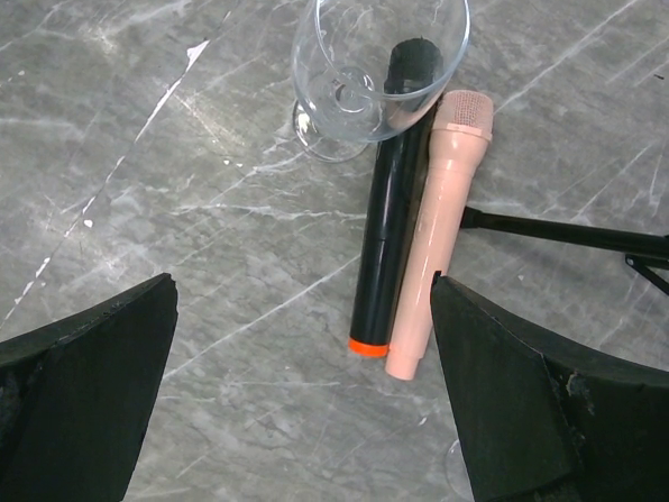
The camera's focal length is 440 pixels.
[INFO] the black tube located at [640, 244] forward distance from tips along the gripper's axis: 8 cm
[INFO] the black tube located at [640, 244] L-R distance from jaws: 19 cm right
